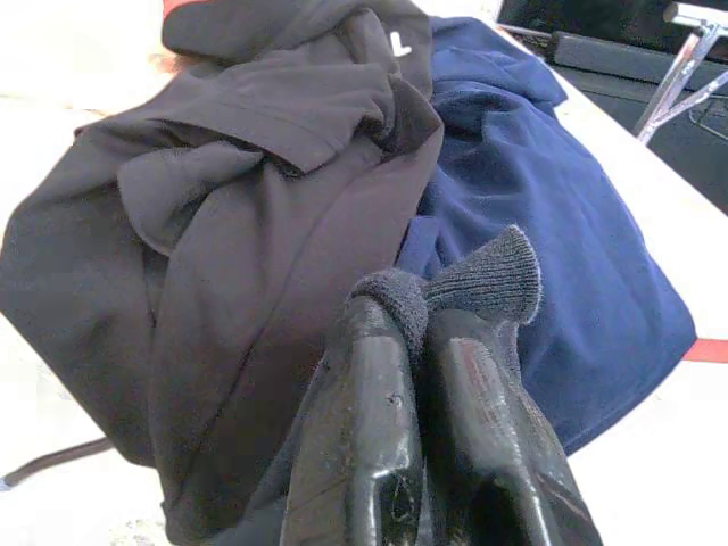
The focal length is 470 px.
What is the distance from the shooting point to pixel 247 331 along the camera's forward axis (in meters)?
0.153

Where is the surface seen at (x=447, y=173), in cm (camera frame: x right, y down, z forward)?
(4.0, -4.9, 22.9)

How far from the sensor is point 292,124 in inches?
8.22

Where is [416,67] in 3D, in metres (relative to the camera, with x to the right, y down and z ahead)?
(0.032, -0.132, 0.296)

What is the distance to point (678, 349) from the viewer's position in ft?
0.636

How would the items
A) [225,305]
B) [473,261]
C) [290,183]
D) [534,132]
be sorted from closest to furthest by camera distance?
[473,261]
[225,305]
[290,183]
[534,132]

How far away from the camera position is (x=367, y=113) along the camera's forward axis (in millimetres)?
219

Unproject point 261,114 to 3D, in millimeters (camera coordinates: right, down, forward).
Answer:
(-48, -72, 211)

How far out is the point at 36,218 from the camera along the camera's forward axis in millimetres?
173

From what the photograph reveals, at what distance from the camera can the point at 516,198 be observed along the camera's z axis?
0.161 metres

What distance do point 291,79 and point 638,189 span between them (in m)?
0.279

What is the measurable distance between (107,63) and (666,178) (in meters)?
0.450

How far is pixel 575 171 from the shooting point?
0.697 feet

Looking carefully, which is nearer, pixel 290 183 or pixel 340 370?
pixel 340 370

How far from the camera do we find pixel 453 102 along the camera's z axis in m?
0.270

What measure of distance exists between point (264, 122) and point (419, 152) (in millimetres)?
72

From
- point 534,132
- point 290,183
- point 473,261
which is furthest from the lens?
point 534,132

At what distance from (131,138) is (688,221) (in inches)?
14.25

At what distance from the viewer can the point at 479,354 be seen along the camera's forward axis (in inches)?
2.58

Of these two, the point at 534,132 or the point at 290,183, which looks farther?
the point at 534,132

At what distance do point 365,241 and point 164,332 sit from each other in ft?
0.254

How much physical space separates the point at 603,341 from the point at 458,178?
103mm

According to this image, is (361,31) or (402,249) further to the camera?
(361,31)
